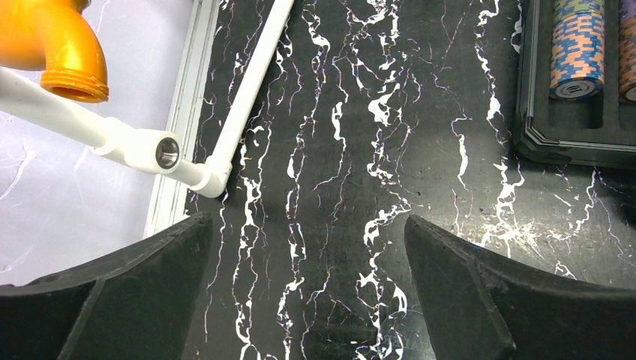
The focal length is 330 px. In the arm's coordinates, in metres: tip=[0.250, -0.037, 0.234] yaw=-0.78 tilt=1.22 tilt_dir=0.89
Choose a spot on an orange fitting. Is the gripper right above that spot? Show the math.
Orange fitting: at (49, 43)
Where the gripper would land: (363, 263)
Error right in the picture ≈ -0.072 m
Error up in the picture ≈ 0.050 m
Picture right, in the arm's axes = (cos(yaw), sin(yaw)) = (cos(-0.78), sin(-0.78)) = (0.711, -0.703)
Picture up, in the arm's axes = (-sin(yaw), cos(yaw)) = (0.703, 0.711)
Move = error right · picture right + error up · picture up = -0.072 · (0.711, -0.703) + 0.050 · (0.703, 0.711) = (-0.016, 0.086) m
Target = tip + move = (0.250, -0.037) + (-0.016, 0.086) = (0.234, 0.049) m
Length of the move = √((-0.016)² + 0.086²) = 0.087 m
Lined up (within 0.02 m)? 0.087 ≥ 0.02, so no
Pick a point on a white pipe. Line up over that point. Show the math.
White pipe: at (219, 160)
Where the gripper would land: (363, 263)
Error right in the picture ≈ -0.171 m
Error up in the picture ≈ 0.126 m
Picture right, in the arm's axes = (cos(yaw), sin(yaw)) = (cos(-0.78), sin(-0.78)) = (0.711, -0.703)
Picture up, in the arm's axes = (-sin(yaw), cos(yaw)) = (0.703, 0.711)
Move = error right · picture right + error up · picture up = -0.171 · (0.711, -0.703) + 0.126 · (0.703, 0.711) = (-0.033, 0.210) m
Target = tip + move = (0.250, -0.037) + (-0.033, 0.210) = (0.217, 0.173) m
Length of the move = √((-0.033)² + 0.210²) = 0.213 m
Lined up already (within 0.02 m)? 0.213 ≥ 0.02, so no
